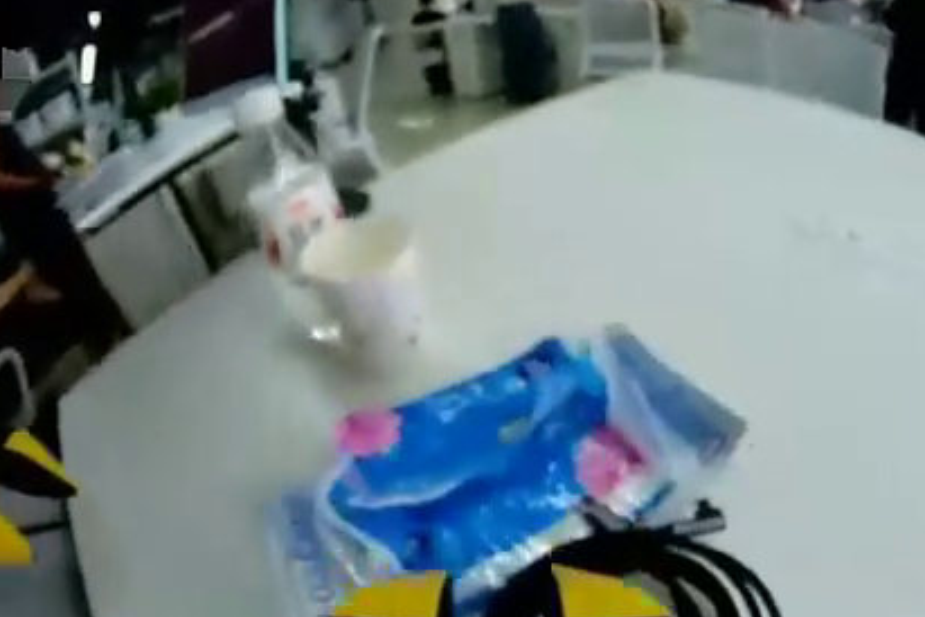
From this photo, how wide is the paper cup?
2.1in.
